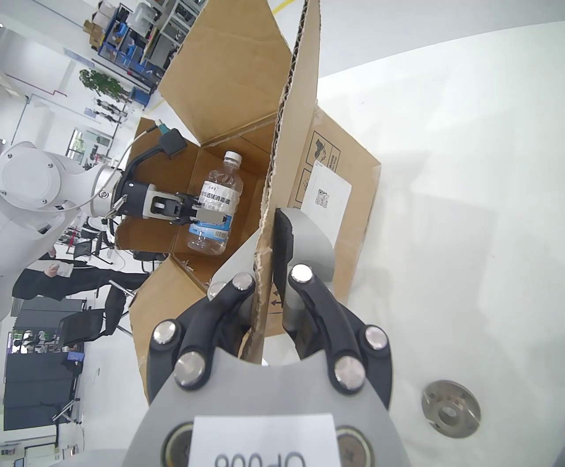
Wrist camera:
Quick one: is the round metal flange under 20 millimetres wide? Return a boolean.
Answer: false
